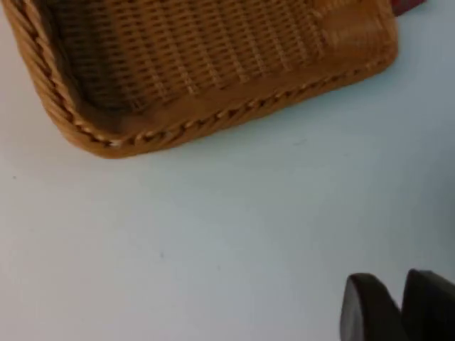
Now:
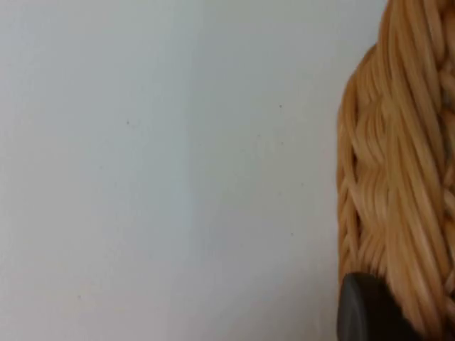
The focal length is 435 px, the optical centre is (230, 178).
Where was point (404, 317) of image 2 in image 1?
on the gripper
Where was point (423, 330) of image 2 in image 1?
on the gripper
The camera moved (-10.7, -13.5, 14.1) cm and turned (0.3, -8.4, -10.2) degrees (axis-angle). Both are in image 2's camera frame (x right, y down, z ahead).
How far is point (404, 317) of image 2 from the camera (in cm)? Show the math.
Match in image 1: it moves with the camera, so can't triangulate
Depth by eye ≈ 9.3 cm
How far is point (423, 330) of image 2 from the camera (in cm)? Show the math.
Match in image 1: it moves with the camera, so can't triangulate
Depth by eye ≈ 9.6 cm
